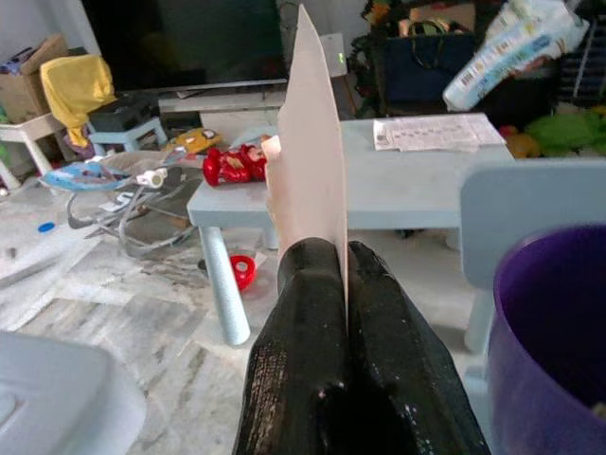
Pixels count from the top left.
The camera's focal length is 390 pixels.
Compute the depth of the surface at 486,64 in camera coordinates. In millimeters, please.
1189 millimeters
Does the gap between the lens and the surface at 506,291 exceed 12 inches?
Yes
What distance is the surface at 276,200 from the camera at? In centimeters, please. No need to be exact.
15 centimeters
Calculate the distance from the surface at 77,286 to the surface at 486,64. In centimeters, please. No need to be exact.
156 centimeters
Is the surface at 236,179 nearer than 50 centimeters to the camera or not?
No
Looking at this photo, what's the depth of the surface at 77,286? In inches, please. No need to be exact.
53 inches
